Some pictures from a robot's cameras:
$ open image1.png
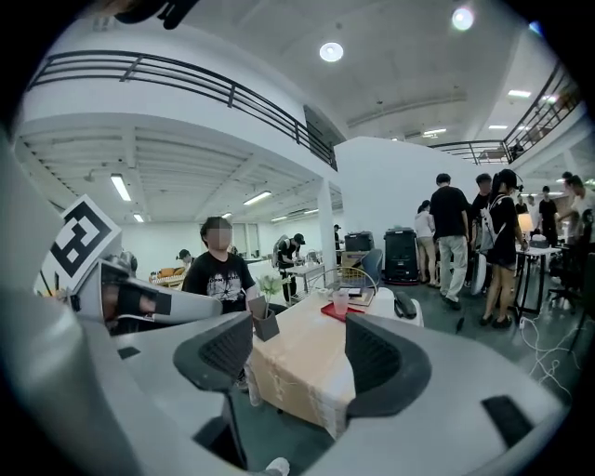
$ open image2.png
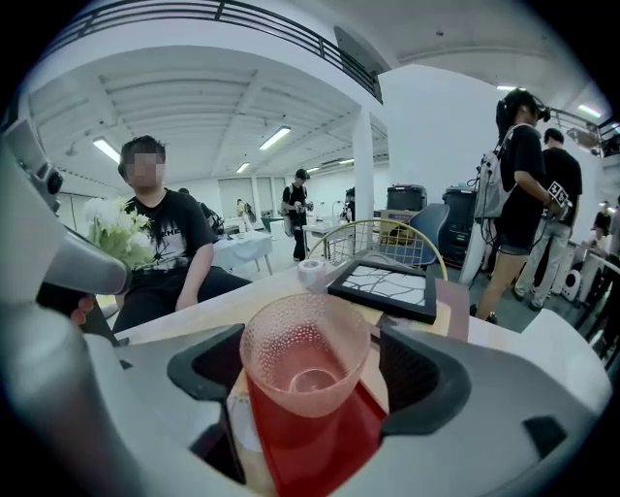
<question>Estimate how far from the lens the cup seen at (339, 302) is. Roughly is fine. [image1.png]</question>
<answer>Roughly 0.6 metres.</answer>
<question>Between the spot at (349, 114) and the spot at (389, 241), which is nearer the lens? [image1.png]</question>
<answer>The spot at (389, 241) is nearer the lens.</answer>
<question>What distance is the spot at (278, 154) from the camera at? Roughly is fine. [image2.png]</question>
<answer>It's 3.7 metres away.</answer>
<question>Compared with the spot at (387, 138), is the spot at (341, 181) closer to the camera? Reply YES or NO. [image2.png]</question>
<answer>NO</answer>
